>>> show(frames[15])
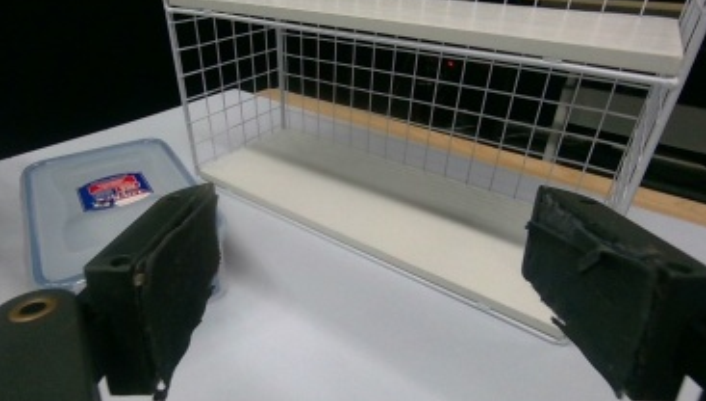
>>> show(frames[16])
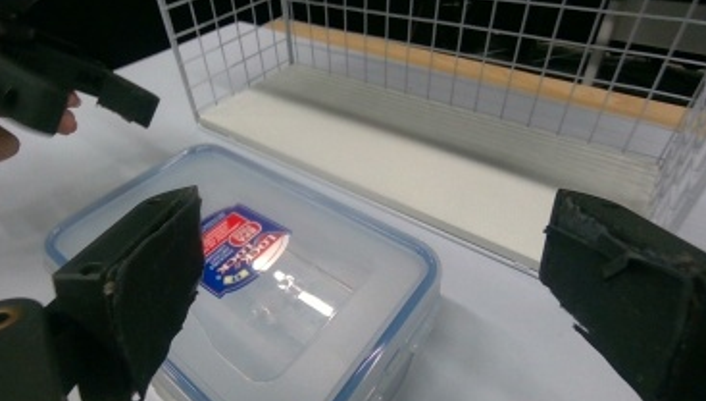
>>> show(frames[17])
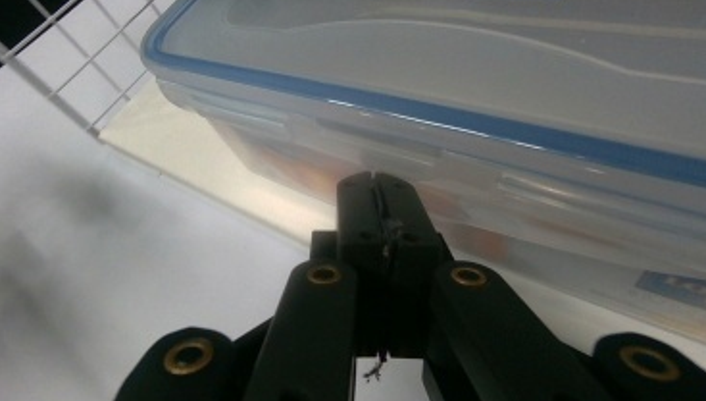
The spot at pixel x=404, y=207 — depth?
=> 88 mm.
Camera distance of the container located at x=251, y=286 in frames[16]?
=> 190 mm.
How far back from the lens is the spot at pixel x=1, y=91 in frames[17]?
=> 331 mm.
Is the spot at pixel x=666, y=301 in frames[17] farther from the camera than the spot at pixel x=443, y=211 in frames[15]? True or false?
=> False.
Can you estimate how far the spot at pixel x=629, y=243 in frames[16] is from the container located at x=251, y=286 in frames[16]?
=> 154 mm.
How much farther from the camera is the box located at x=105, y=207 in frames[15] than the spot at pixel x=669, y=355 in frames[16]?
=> 242 mm.
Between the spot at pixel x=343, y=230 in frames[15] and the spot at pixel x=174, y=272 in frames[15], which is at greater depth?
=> The spot at pixel x=343, y=230 in frames[15].
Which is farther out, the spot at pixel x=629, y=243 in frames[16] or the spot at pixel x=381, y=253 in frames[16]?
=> The spot at pixel x=381, y=253 in frames[16].
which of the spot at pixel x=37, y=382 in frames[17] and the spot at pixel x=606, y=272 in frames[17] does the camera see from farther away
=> The spot at pixel x=37, y=382 in frames[17].
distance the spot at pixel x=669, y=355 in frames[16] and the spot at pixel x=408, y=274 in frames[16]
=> 136 mm.
